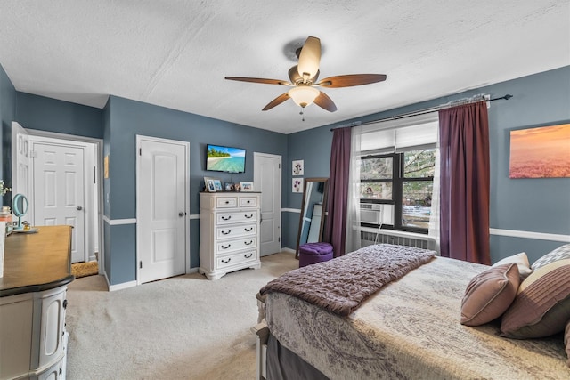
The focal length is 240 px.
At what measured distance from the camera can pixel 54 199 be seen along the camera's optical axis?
385 centimetres

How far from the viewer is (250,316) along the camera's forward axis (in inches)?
97.6

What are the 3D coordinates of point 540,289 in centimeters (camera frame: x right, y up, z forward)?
(103, -40, 97)

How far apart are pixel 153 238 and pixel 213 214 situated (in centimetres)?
88

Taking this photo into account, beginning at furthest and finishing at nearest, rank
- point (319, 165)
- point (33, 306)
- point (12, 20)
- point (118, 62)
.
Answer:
1. point (319, 165)
2. point (118, 62)
3. point (12, 20)
4. point (33, 306)

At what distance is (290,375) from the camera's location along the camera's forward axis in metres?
1.36

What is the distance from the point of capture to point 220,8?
1.55m

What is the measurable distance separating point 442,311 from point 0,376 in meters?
1.98

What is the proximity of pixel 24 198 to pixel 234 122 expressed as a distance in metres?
2.80

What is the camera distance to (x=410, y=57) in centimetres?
209

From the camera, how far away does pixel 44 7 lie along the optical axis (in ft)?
5.08

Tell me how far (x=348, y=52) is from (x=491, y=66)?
1.39 meters

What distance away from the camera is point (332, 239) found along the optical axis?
3932 mm

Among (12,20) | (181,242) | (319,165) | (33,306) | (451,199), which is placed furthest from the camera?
(319,165)

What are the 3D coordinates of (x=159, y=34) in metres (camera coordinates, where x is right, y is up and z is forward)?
(-0.95, 1.19, 1.83)

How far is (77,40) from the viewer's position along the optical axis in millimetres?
1890

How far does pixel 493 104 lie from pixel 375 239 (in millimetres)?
2157

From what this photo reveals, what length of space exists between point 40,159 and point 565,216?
658cm

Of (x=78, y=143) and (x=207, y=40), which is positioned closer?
(x=207, y=40)

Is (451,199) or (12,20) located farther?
(451,199)

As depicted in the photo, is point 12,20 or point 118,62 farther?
point 118,62

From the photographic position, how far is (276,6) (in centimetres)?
152

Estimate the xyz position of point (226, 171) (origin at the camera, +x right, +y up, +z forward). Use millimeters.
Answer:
(-995, 319, 4094)
